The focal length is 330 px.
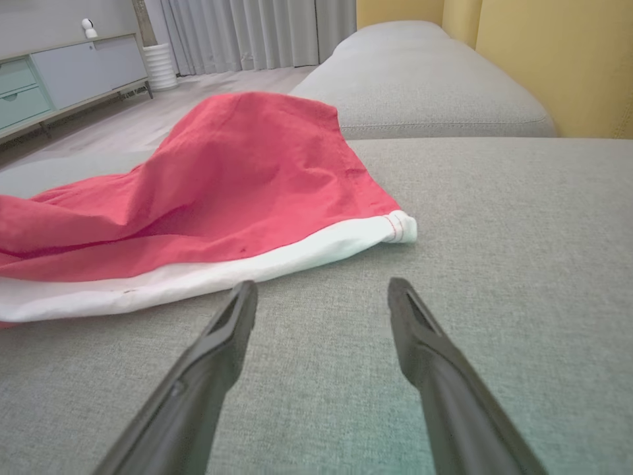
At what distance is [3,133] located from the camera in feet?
5.840

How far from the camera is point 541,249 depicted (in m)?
0.196

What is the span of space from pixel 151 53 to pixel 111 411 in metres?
3.615

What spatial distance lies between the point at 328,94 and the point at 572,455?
0.695 metres

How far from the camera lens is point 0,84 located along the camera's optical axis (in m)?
1.753

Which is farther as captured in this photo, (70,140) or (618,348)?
(70,140)

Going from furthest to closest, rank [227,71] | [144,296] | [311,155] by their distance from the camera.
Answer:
[227,71], [311,155], [144,296]

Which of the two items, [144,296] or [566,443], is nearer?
[566,443]

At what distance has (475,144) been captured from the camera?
348 mm

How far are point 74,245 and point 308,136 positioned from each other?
6.80 inches

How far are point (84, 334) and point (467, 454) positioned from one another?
0.677ft

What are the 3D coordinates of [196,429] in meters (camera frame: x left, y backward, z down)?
(0.023, -0.059, 0.037)

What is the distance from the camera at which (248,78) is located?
3.290 meters

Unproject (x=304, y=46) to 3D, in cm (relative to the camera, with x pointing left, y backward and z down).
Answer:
(12.7, -353.6, -199.0)

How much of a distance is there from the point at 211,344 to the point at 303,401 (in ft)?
0.271

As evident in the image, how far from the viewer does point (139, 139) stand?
192.3cm

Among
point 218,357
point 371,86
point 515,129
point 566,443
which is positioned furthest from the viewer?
point 371,86

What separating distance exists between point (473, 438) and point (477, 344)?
10.4 centimetres

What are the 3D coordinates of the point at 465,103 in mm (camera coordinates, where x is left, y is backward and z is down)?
(-265, -594, -238)

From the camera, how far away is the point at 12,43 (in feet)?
6.940

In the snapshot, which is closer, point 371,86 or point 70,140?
point 371,86

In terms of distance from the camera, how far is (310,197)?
23.5 centimetres

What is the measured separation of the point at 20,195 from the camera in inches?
14.34
